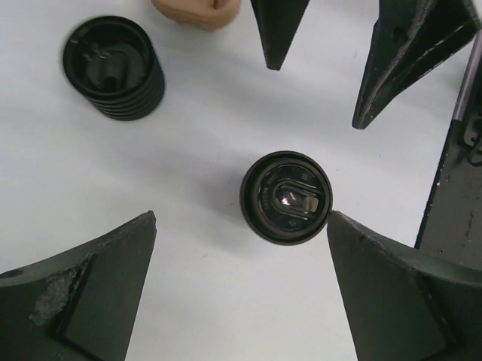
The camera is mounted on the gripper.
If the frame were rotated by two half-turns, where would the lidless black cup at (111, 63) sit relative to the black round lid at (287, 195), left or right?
left
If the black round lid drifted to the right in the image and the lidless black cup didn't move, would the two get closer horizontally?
no
